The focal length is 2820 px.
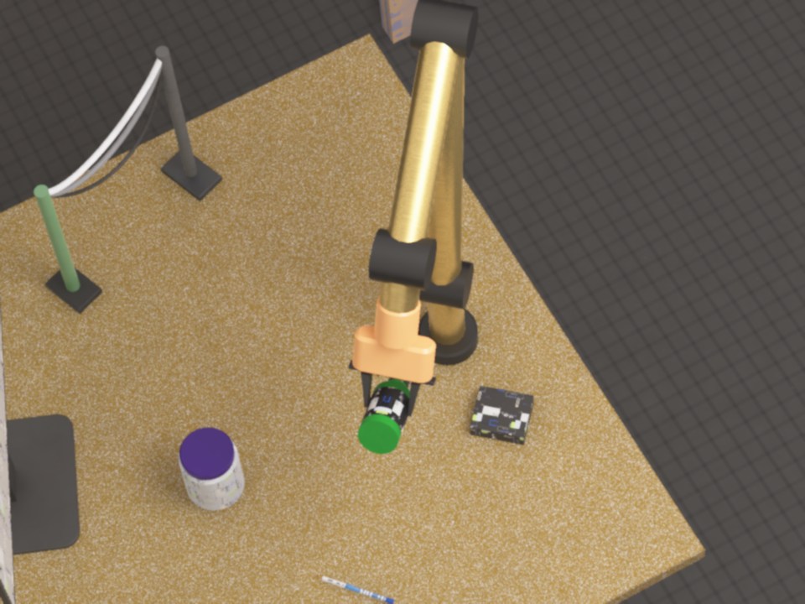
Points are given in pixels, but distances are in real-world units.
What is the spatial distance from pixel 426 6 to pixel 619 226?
1.750 metres

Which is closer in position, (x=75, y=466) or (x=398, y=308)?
(x=398, y=308)

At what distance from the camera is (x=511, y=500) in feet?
13.701

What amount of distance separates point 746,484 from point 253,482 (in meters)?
1.242

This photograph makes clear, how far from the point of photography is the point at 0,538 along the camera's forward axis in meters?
3.933

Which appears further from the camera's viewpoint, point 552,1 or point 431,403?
point 552,1

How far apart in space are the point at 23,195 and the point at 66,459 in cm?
134.7

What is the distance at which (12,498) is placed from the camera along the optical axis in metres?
4.198

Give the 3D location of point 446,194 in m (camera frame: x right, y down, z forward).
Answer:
(0.062, -0.151, 3.940)

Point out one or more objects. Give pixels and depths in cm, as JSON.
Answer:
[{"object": "jar", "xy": [210, 468], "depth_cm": 409.5}, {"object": "pencil", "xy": [357, 590], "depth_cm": 411.6}]

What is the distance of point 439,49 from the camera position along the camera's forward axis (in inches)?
145.20

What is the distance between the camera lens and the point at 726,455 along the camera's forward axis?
202.63 inches

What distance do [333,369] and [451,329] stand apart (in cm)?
20.3

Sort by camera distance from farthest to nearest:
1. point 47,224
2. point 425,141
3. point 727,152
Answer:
point 727,152
point 47,224
point 425,141

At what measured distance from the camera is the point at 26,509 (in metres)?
4.201

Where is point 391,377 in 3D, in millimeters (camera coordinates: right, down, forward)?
(-16, 105, 3913)

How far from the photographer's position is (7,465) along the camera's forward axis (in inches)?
161.26

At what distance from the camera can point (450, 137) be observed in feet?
12.629
